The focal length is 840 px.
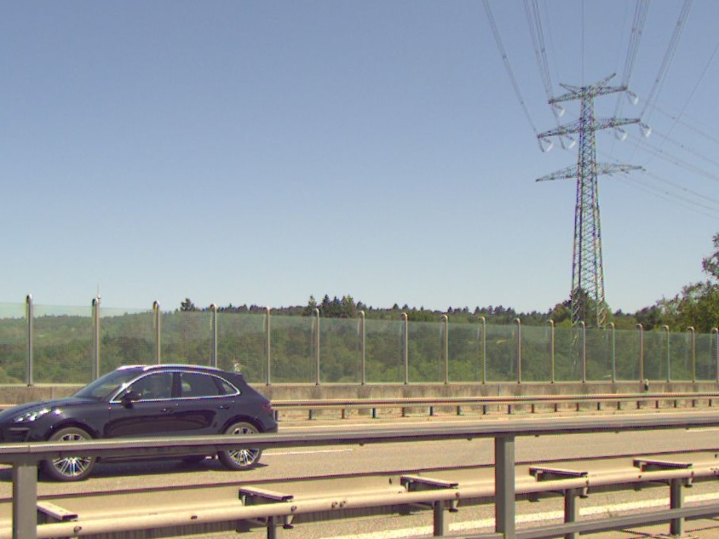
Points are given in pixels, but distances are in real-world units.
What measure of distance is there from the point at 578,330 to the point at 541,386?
341cm

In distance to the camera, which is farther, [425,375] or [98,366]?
[425,375]

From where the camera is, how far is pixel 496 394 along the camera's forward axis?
32.5 m

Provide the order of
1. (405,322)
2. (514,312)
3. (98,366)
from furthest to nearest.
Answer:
1. (514,312)
2. (405,322)
3. (98,366)

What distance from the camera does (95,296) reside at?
24.3 m

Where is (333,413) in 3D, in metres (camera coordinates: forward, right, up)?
(14.18, -0.45, -2.34)

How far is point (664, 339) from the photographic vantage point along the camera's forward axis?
136ft

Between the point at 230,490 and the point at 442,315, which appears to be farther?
the point at 442,315

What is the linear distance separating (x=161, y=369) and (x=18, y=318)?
15.0 ft

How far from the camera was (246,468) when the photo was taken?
1234 centimetres

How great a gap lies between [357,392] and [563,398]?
12.2 meters

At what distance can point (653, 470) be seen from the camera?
7121 millimetres

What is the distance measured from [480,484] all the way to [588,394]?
31333 mm

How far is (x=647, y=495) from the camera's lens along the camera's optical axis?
10194 mm

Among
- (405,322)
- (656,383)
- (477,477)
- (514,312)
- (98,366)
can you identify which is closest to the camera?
(477,477)

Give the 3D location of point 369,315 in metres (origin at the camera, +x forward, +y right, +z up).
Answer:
(30.41, 0.28, -1.61)

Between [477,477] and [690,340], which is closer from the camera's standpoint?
[477,477]

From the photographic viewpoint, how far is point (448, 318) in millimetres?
33011

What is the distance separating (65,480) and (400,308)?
2175cm

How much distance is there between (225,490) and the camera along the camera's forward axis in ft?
32.8

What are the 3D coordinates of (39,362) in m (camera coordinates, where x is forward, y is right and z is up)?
(22.66, -9.04, -2.49)

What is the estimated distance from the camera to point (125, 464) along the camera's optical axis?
12.7 m

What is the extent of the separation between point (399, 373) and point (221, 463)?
62.0ft
